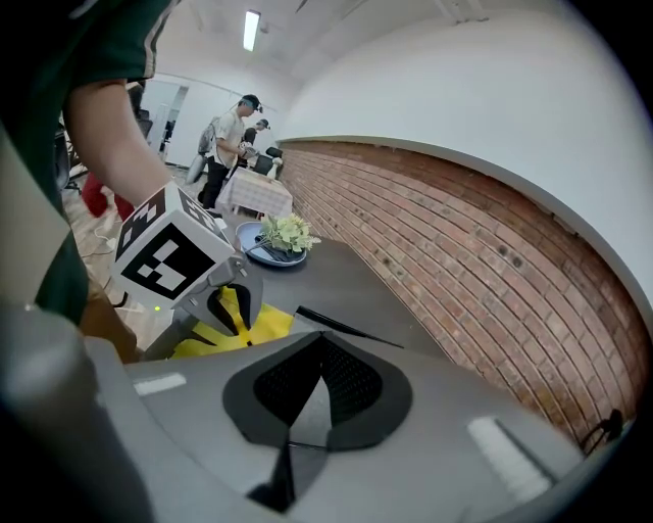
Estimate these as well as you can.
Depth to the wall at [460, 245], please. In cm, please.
52.0
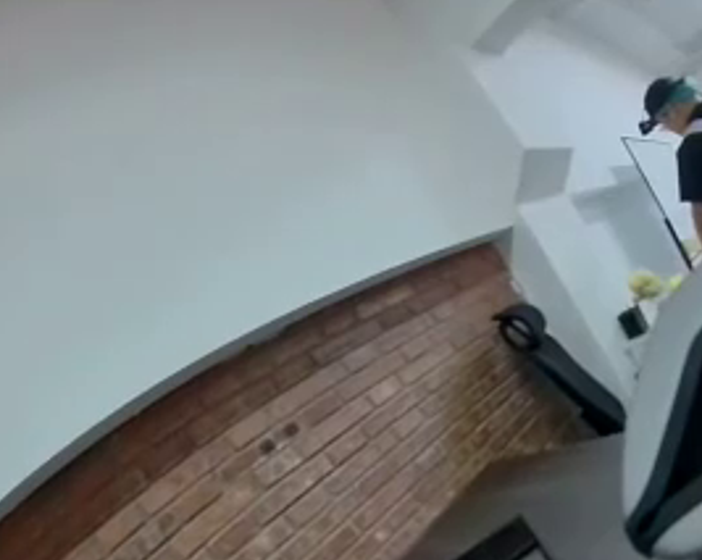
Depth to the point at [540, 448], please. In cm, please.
121.7
